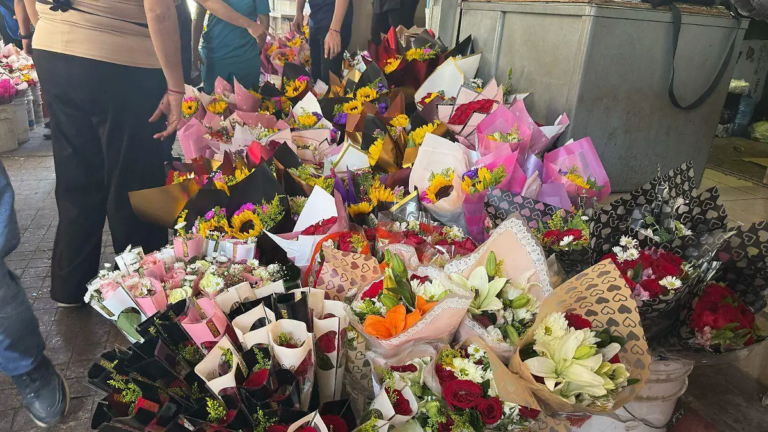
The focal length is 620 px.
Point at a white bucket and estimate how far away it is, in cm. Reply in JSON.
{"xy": [20, 118], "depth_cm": 420.0}
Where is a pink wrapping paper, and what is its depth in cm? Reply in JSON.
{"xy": [584, 165], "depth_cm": 216.3}
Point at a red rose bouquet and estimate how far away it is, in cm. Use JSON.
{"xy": [721, 320], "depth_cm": 157.3}
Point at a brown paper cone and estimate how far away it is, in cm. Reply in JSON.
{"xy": [603, 312], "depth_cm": 143.0}
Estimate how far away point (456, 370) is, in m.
1.421
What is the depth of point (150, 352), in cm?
142.5
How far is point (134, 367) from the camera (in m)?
1.376
